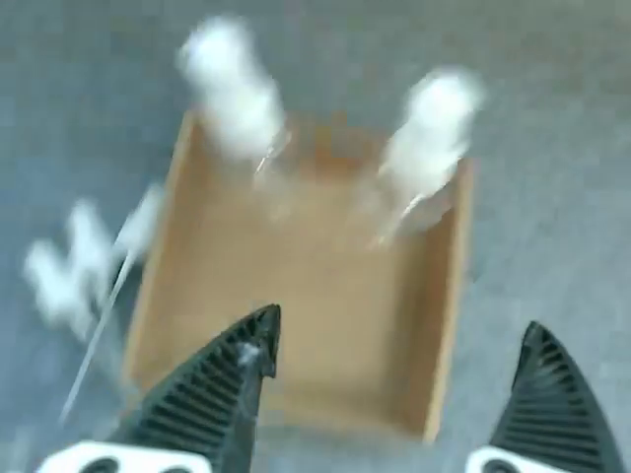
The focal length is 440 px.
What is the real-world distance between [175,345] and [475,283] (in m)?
0.175

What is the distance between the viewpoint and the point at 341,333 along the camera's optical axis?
25.4 centimetres

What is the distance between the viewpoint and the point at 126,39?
11.01 inches

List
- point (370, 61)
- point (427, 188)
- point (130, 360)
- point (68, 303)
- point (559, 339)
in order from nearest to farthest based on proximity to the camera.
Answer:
point (427, 188), point (130, 360), point (68, 303), point (559, 339), point (370, 61)

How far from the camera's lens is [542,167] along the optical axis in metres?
0.278

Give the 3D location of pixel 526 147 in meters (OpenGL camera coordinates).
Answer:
(0.125, 0.056, -0.279)

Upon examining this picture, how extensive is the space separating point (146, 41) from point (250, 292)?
171 millimetres

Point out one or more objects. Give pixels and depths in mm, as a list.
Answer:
- shallow cardboard box [305,325]: 253 mm

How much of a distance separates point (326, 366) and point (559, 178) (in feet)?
0.599

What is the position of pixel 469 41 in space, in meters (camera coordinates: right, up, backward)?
(0.093, 0.128, -0.292)

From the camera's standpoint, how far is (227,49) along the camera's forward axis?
12.8 cm

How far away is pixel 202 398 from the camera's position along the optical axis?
0.089 metres

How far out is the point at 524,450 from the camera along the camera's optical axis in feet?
0.249

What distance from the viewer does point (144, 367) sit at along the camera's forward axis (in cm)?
21.4

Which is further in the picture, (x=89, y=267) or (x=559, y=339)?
(x=559, y=339)

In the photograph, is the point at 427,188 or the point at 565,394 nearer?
the point at 565,394

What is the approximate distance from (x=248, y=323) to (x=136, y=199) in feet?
0.597

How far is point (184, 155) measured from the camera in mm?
224
